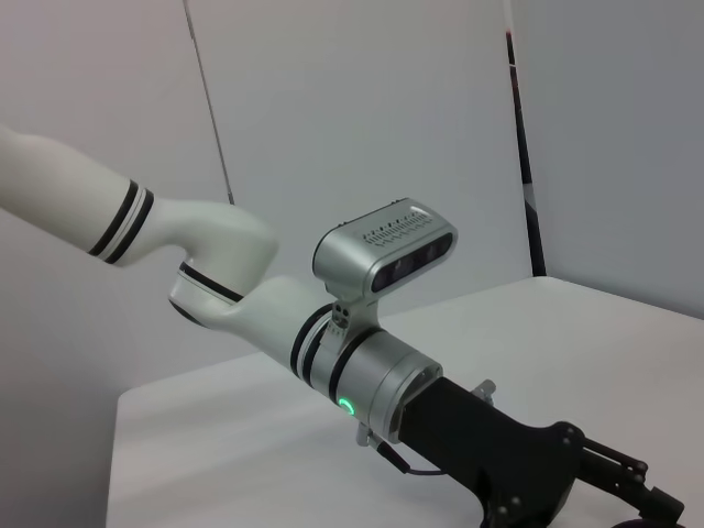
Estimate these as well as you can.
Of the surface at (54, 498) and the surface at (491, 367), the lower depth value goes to the surface at (491, 367).
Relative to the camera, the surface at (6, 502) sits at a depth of 774 mm.
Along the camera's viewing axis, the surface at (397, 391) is 407 mm out.
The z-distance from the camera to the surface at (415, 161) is 866 mm.
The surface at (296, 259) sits 842 mm from the camera.
